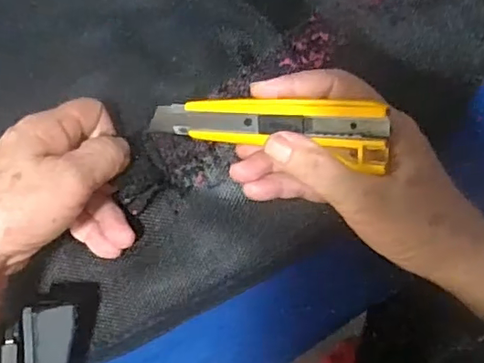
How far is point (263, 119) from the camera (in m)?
0.315
